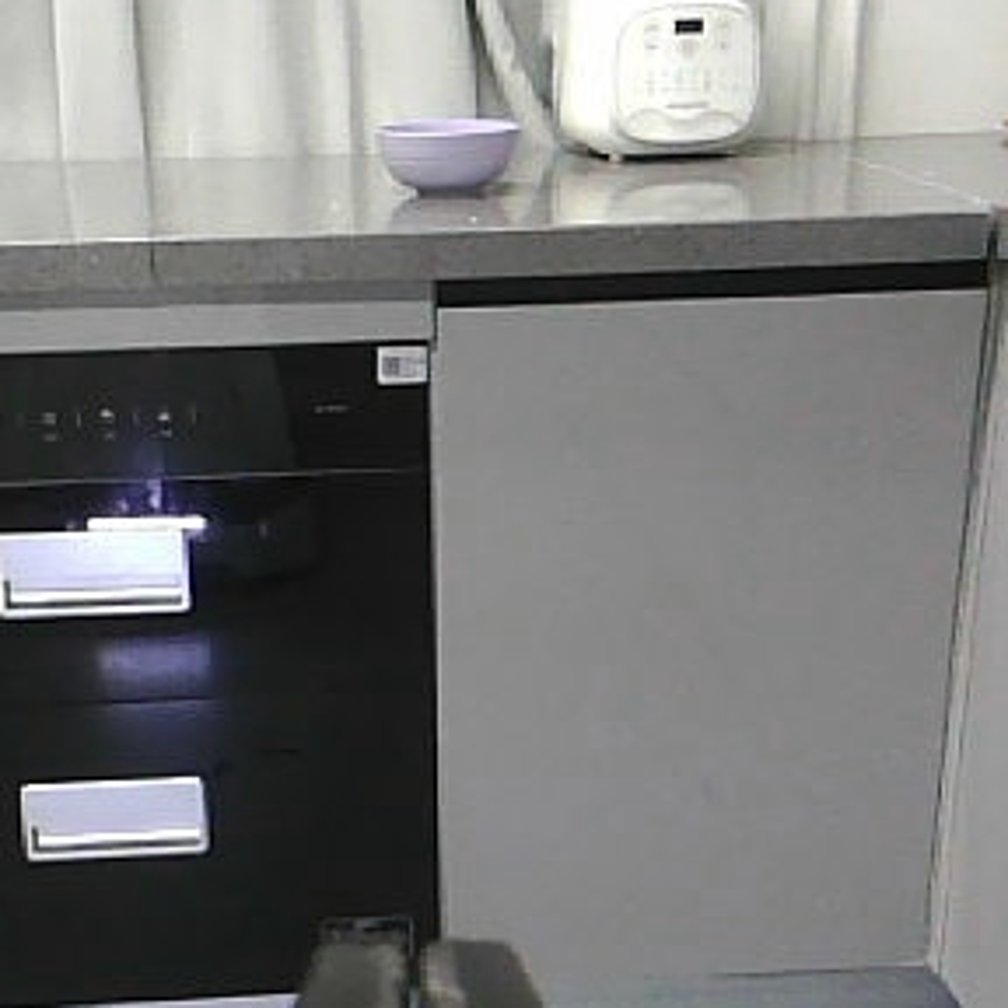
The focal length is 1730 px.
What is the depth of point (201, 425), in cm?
143.8
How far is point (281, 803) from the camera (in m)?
1.573
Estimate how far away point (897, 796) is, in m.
1.609
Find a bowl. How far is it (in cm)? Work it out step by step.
Pixel: (456, 152)
Edge pixels: (383, 155), (509, 155)
Size in pixels = 509 - 383 = 126 px
Physical size ~ 11.2 cm
Depth = focal length * physical size / size in pixels = 1730 * 11.2 / 126 = 153.8 cm
